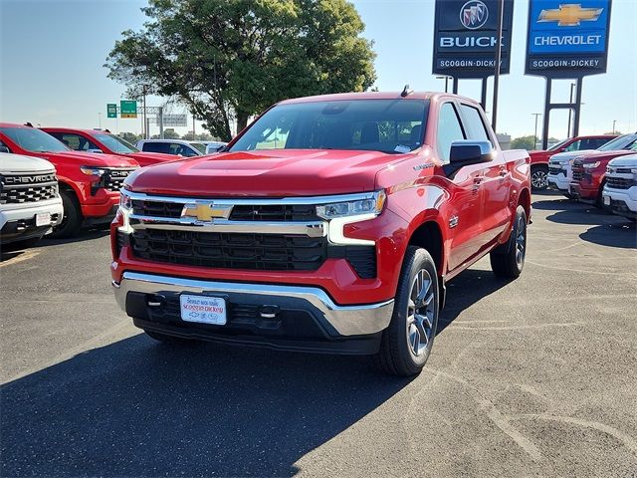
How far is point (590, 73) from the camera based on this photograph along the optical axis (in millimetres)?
25375

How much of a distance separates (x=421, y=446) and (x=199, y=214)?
1.73 meters

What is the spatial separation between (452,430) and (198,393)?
155 cm

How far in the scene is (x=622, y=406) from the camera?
3303 millimetres

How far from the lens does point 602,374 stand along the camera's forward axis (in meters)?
3.77

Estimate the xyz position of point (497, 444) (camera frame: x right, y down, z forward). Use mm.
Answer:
(913, 1051, 2877)

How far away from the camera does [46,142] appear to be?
32.2 feet

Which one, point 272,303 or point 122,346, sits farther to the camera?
point 122,346

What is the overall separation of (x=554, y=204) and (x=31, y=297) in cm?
1366

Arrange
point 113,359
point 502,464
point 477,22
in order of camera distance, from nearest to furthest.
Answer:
point 502,464 < point 113,359 < point 477,22

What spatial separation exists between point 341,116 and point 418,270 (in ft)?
5.36

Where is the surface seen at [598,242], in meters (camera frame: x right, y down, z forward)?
(4.57, 0.06, 9.17)

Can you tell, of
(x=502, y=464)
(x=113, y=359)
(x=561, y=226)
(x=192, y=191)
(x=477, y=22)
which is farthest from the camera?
(x=477, y=22)

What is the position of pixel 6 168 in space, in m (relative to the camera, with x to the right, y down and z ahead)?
(-3.83, -0.86, 6.91)

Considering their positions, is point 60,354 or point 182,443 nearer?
point 182,443

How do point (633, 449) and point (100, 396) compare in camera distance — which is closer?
point (633, 449)

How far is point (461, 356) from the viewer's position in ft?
13.5

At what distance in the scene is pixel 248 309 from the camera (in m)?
3.12

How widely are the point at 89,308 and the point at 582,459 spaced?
171 inches

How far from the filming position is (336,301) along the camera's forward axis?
303 centimetres

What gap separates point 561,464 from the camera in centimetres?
270

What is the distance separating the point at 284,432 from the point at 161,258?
1283 millimetres

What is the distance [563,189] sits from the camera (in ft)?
49.1
